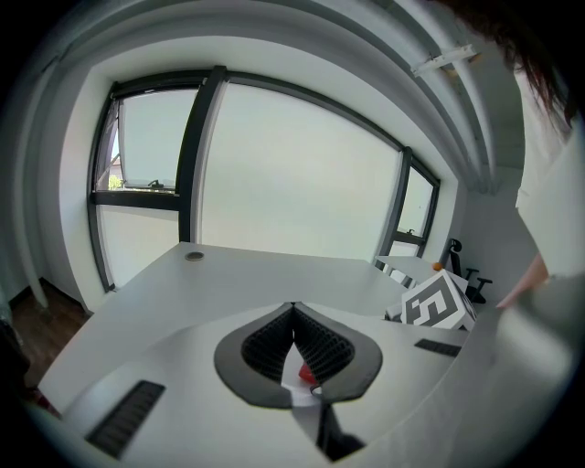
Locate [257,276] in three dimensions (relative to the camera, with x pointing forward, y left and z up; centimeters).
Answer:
(38.1, 10.1, -12.4)

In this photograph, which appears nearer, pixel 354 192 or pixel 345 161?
pixel 345 161

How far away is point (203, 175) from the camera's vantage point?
27.99 inches

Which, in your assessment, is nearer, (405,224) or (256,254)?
(256,254)

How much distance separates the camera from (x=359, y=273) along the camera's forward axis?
1.698 feet

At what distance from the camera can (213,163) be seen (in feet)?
2.337

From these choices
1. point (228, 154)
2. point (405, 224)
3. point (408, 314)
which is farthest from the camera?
point (405, 224)

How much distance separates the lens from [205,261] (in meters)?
0.385

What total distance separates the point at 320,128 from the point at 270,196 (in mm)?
600

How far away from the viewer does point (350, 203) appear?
1.027m

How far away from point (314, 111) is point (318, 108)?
41 mm

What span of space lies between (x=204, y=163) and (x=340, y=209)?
981 millimetres

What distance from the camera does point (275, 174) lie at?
82.7cm

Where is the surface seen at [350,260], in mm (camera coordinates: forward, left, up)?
(649, -290, -133)

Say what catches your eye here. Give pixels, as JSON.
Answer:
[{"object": "windows", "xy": [292, 173]}]

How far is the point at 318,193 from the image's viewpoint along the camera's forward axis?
0.935 m

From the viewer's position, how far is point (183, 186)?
626mm

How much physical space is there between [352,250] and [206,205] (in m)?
1.191
